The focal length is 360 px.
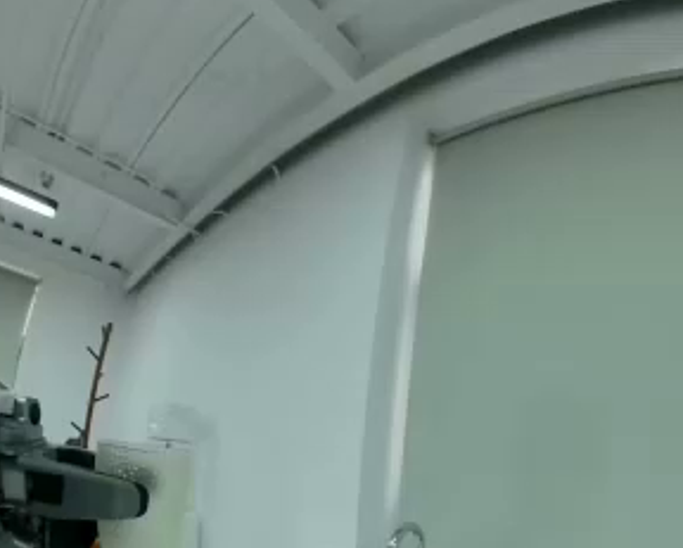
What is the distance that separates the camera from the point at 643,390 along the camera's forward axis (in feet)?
2.039

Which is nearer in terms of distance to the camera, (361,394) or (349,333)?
(361,394)

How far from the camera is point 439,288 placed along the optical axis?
1266 millimetres

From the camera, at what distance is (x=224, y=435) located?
5.529 ft

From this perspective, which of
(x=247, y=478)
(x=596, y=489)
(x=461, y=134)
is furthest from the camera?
(x=461, y=134)

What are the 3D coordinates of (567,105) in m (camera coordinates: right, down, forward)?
(0.809, -0.736, 1.260)

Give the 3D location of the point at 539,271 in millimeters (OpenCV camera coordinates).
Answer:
(587, -36, 1004)

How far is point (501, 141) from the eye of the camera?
55.29 inches

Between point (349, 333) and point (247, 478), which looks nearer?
point (349, 333)

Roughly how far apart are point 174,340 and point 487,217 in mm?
2333

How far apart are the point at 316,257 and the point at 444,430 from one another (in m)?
0.921

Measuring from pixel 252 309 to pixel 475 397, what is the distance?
4.089 ft

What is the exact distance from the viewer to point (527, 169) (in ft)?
4.049

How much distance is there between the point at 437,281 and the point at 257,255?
3.711 feet

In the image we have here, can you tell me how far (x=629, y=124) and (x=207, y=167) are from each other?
2.486 m

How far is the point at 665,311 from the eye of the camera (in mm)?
669

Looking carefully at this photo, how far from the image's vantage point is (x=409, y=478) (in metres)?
1.016

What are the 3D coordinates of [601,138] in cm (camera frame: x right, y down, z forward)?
(84.0, -54.8, 107.5)

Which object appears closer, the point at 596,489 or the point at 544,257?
the point at 596,489

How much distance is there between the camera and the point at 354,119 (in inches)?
78.73

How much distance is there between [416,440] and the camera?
1.059m

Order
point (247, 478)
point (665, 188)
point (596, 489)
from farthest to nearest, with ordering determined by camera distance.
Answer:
point (247, 478), point (665, 188), point (596, 489)

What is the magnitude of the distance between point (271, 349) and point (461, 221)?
3.089ft
